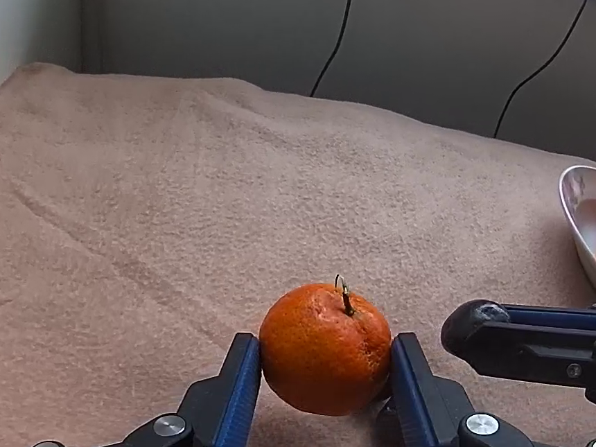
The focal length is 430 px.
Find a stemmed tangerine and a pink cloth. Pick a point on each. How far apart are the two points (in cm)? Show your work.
Stemmed tangerine: at (324, 356), depth ~ 11.0 cm
Pink cloth: at (125, 225), depth ~ 18.2 cm
Difference in the image plane ~ 9.9 cm
Depth difference = 18.2 - 11.0 = 7.2 cm
Total distance = sqrt(difference in the image plane**2 + depth difference**2) = sqrt(9.9**2 + 7.2**2) = 12.2 cm
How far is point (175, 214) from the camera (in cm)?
19.4
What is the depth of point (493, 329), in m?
0.135
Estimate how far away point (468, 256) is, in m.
0.230
